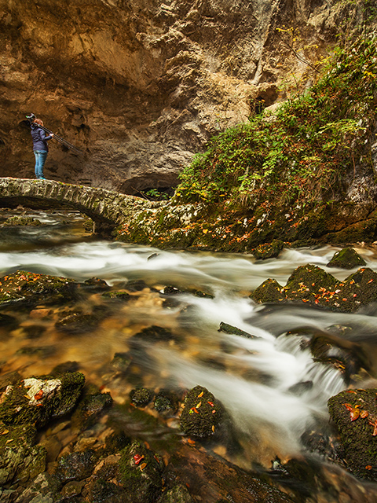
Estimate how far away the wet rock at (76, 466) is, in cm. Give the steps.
Opposite edges: (56, 470), (97, 460)
Actual size ~ 24.1 cm
Apparent size = sqrt((97 - 56)**2 + (470 - 460)**2) = 42 px
Focal length ~ 270 px
Depth = focal length * actual size / apparent size = 270 * 24.1 / 42 = 154.9 cm
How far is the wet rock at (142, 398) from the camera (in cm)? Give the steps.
Opposite edges: (129, 396), (152, 396)
Actual size ~ 17.2 cm
Apparent size = 152 - 129 = 23 px
Depth = focal length * actual size / apparent size = 270 * 17.2 / 23 = 201.9 cm
